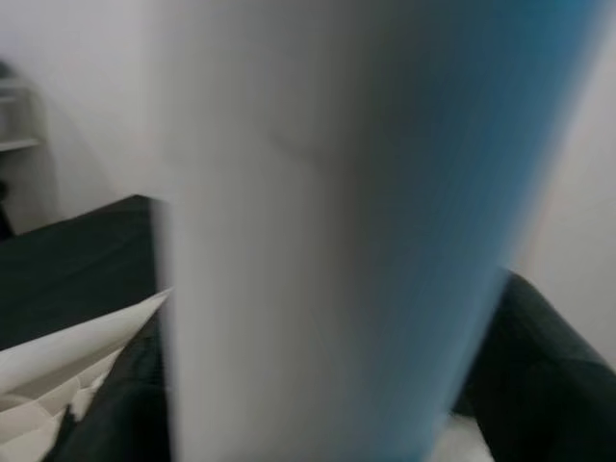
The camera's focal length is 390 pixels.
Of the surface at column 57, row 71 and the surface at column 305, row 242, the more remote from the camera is the surface at column 57, row 71.
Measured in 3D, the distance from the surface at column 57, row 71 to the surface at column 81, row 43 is 8.6 centimetres.
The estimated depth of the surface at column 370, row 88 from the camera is 5.3 centimetres.
